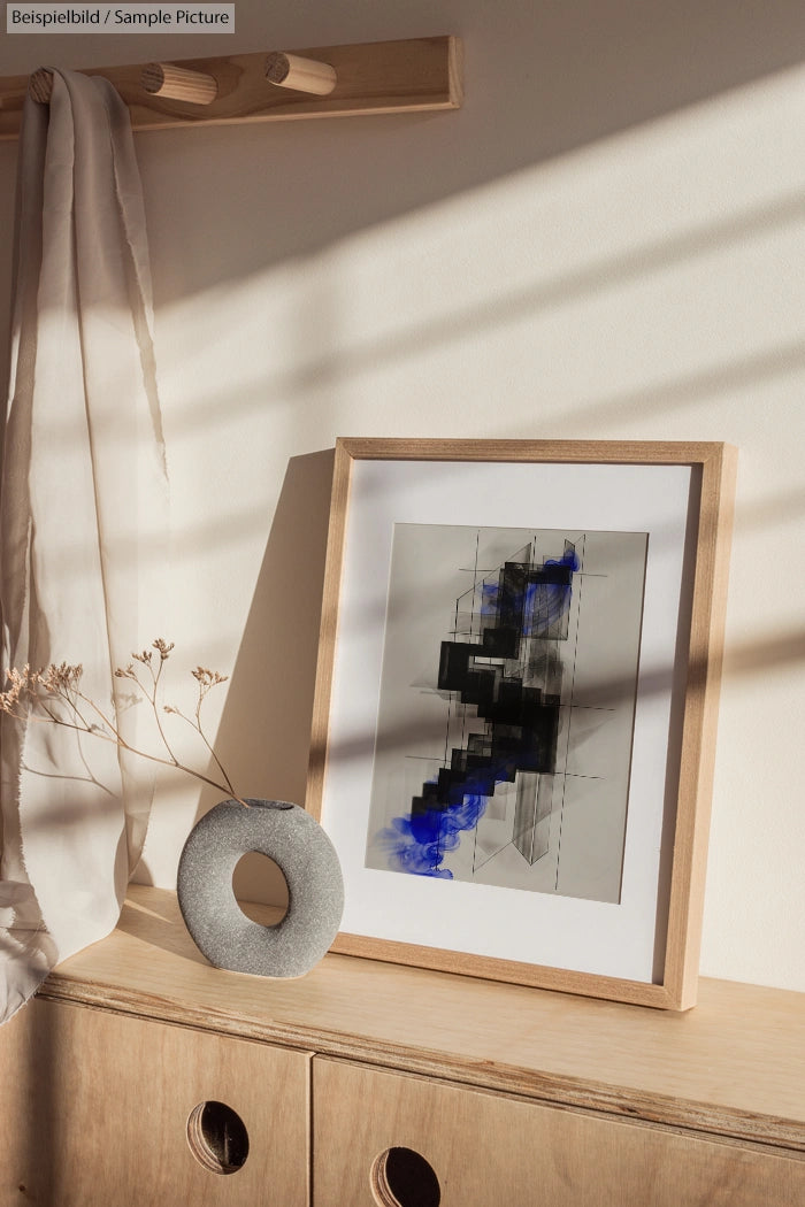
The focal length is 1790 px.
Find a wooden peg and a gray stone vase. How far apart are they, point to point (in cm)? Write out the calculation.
Wooden peg: pixel (178, 83), depth ~ 142.0 cm
Gray stone vase: pixel (297, 870), depth ~ 131.9 cm
Difference in the image plane ~ 61.9 cm
Depth difference = 142.0 - 131.9 = 10.1 cm
Distance = sqrt(difference in the image plane**2 + depth difference**2) = sqrt(61.9**2 + 10.1**2) = 62.7 cm
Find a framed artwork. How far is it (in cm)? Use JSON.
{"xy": [526, 705], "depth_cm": 135.4}
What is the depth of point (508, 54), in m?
1.388
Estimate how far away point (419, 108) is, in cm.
140.7
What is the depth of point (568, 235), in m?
1.379
